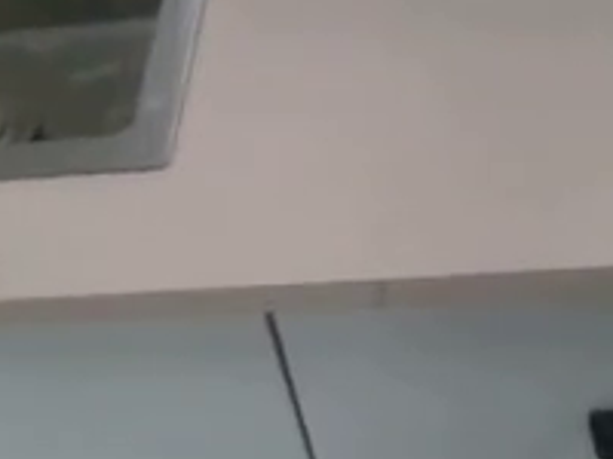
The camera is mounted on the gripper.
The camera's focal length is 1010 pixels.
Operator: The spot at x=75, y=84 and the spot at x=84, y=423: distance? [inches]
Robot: approximately 14.6 in
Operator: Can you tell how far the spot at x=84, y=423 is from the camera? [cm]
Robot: approximately 45.9 cm
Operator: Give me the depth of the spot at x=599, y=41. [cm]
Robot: approximately 43.1 cm
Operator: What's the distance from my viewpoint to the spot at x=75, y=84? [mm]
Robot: approximately 762 mm
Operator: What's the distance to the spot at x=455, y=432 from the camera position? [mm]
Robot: approximately 456 mm
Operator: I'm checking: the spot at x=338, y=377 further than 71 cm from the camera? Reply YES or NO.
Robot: NO
